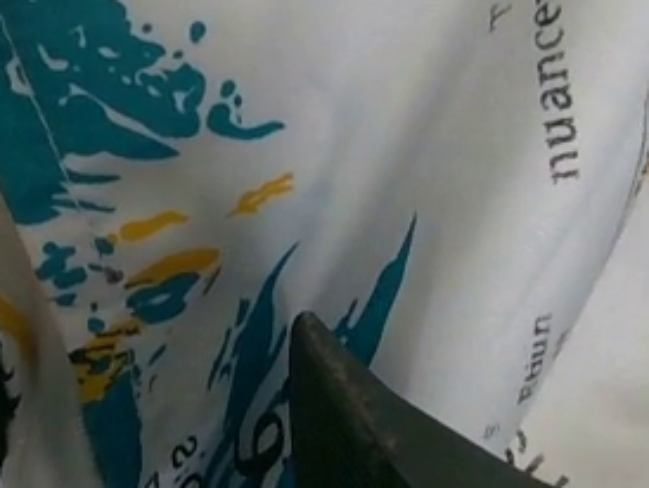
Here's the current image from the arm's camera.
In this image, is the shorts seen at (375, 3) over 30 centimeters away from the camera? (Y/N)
N
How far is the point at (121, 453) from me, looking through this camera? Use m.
I'd estimate 0.137 meters.
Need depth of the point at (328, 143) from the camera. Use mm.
It's 140 millimeters away.
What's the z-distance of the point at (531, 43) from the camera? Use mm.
156 millimeters.
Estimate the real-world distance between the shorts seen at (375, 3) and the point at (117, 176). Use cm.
roughly 4.6 centimeters
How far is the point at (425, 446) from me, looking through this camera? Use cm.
Looks like 9.5 centimeters.
